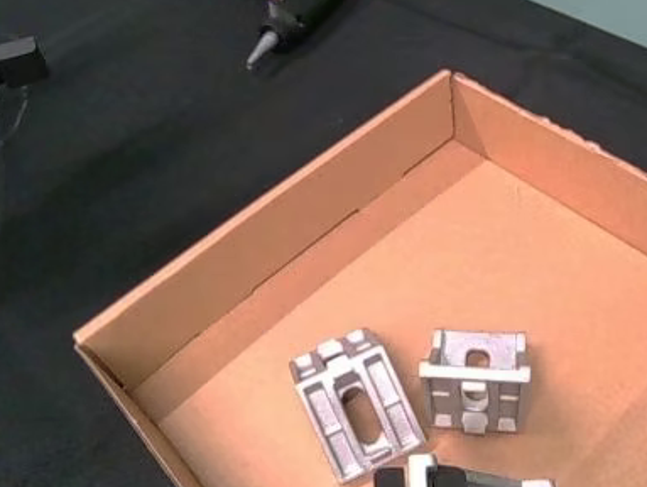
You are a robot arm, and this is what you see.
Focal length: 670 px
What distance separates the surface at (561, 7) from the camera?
729 millimeters
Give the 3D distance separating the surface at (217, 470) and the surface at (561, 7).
668 millimeters
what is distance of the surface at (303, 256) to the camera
304 millimeters
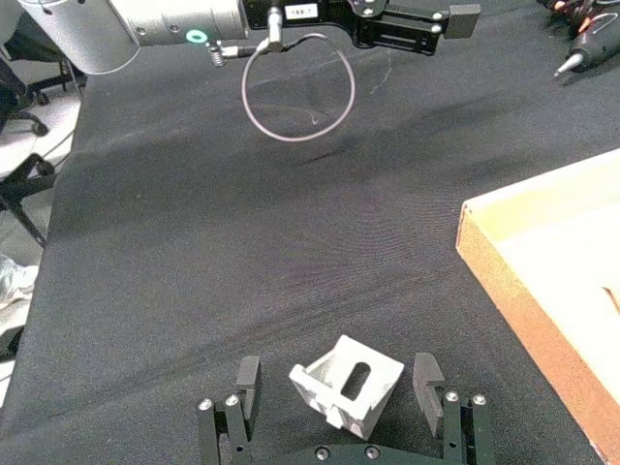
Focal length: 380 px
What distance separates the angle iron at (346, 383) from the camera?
185 millimeters
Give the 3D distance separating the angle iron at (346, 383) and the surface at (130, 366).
125 millimeters
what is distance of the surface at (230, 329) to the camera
224 millimeters
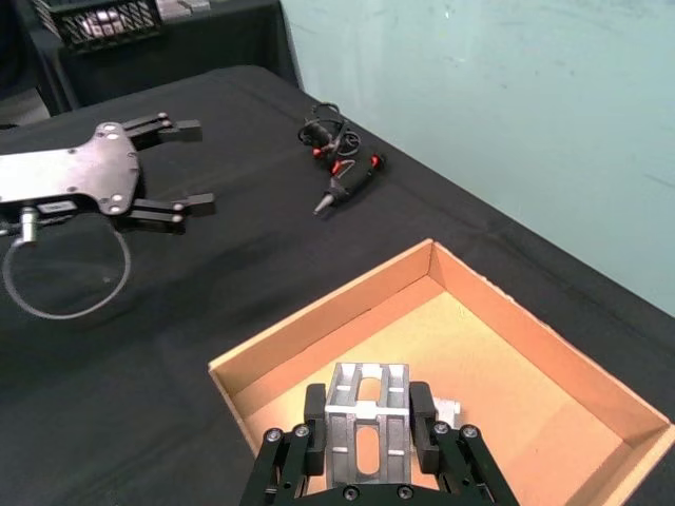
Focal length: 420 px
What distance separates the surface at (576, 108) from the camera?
585 millimeters
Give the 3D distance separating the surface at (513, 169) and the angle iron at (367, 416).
684 millimeters
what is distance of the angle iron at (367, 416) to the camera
144 millimeters
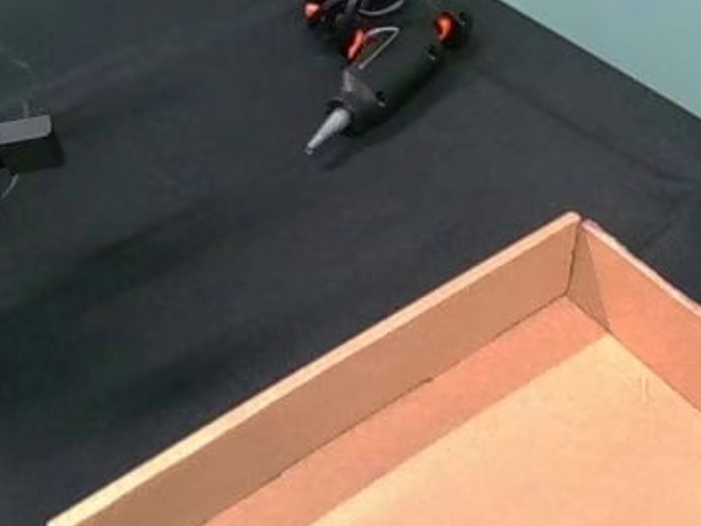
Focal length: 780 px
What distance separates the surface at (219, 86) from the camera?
414 millimeters
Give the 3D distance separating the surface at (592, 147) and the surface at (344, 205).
116 millimeters
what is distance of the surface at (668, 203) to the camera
331 millimeters
